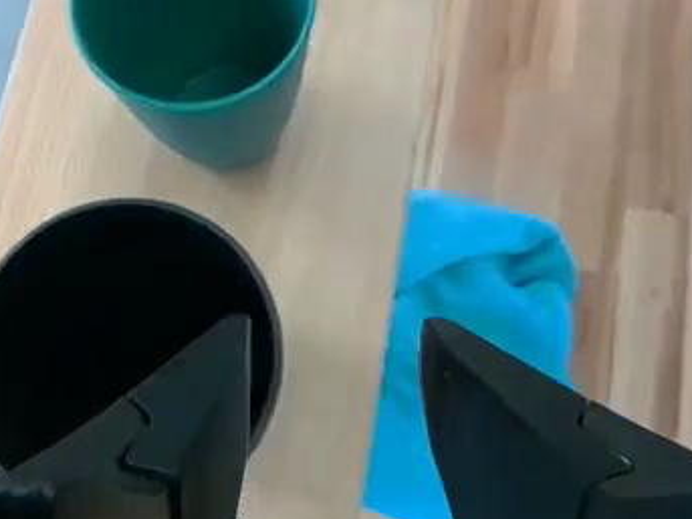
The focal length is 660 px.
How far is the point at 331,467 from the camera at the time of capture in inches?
11.06

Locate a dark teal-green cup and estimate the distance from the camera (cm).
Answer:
(192, 17), 26.3 cm

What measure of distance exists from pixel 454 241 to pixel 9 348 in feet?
0.90

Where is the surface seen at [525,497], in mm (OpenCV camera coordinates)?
(19, 26, 74)

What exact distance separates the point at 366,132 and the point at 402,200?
3.7cm

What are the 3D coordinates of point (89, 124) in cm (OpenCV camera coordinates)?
(-12.0, -6.3, 29.5)

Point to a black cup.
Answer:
(111, 342)

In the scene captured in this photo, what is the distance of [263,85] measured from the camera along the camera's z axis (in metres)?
0.20

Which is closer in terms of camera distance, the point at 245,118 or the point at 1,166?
the point at 245,118

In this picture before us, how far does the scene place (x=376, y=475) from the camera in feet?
1.39

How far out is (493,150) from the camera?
1.513ft

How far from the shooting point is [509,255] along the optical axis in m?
0.41

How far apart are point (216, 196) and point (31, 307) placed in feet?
0.43

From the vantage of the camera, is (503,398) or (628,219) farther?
(628,219)

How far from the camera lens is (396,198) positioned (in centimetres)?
30.1

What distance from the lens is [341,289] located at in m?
0.29

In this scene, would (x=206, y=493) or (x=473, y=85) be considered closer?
(x=206, y=493)

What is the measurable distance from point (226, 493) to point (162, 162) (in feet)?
0.78

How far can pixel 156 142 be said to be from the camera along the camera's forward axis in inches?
11.67
